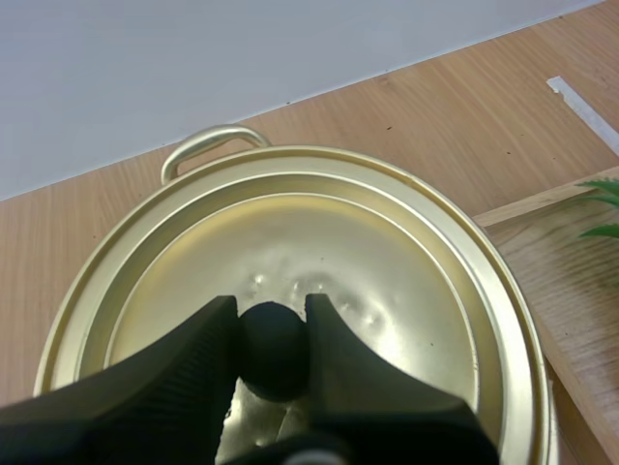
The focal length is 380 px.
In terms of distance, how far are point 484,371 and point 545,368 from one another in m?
0.019

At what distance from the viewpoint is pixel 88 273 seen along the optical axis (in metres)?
0.152

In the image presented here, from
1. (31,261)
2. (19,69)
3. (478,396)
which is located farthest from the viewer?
(31,261)

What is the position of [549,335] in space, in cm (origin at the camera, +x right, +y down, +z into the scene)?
(11.6, 5.2, 18.5)

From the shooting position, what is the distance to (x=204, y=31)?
22.6cm

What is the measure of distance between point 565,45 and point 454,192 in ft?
0.561

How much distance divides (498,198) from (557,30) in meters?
0.176

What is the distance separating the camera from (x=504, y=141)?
10.10 inches

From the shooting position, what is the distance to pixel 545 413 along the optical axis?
0.116 meters

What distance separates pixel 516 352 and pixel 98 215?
0.263m

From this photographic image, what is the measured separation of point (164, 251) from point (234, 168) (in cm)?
4.6

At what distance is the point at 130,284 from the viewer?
0.150m

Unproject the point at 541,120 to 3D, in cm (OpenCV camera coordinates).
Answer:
(15.8, -7.8, 26.2)

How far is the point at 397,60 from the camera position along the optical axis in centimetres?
29.6

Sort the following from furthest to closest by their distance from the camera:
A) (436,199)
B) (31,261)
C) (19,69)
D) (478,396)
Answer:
(31,261) > (19,69) > (436,199) > (478,396)

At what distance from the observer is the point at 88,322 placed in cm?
14.1

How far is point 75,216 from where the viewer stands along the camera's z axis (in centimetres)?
26.2

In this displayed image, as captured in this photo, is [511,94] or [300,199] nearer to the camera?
[300,199]

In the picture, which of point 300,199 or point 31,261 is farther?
point 31,261

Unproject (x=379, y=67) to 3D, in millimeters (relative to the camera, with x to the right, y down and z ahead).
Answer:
(50, -130, 296)

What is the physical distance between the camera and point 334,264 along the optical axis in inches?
5.74

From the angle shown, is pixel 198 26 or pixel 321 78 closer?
pixel 198 26
